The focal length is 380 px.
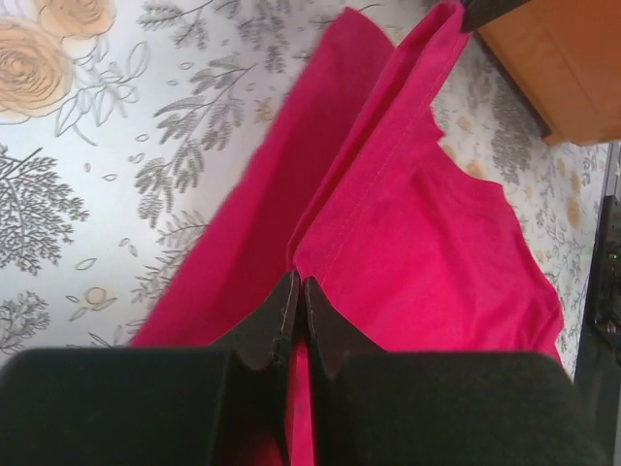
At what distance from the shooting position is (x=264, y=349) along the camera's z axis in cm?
7.7

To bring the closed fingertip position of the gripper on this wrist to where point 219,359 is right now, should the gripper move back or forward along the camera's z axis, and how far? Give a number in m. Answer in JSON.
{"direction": "back", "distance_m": 0.116}

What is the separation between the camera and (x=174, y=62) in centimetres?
19.3

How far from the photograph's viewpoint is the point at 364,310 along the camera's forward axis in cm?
24.2

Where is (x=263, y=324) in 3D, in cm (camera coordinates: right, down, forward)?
(-1.0, 2.1, 9.3)

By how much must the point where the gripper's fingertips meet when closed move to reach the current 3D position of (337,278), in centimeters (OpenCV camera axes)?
(2.2, 0.7, 8.2)

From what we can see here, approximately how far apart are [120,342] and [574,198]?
1.676ft

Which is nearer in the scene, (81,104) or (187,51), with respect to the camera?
(81,104)

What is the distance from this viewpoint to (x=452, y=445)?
2.9 cm

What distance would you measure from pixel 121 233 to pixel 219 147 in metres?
0.067

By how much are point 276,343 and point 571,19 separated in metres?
0.366

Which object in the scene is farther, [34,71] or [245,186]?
[245,186]

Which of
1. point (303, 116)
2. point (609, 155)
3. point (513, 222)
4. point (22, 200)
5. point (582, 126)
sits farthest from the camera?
point (609, 155)

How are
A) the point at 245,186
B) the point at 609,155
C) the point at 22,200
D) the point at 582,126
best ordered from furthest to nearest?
the point at 609,155 > the point at 582,126 > the point at 245,186 > the point at 22,200

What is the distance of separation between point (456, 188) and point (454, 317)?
0.103 metres

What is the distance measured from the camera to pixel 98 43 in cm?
17.4

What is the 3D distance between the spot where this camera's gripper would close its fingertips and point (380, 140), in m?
0.065

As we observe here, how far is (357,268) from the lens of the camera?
0.796 feet

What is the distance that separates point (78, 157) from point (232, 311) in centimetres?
9.9

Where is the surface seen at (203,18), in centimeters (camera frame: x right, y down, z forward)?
(-5.4, -11.8, 20.5)

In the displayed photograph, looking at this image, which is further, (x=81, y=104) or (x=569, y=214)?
(x=569, y=214)

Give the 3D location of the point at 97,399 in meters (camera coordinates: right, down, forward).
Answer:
(-0.017, 0.013, 0.031)

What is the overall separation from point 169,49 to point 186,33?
1.5 cm

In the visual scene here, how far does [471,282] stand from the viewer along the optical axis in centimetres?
30.3

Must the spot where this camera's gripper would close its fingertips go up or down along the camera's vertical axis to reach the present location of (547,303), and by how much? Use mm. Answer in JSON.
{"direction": "down", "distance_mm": 44}

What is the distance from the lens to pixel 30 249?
0.497 ft

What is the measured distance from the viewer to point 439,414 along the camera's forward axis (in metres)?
0.030
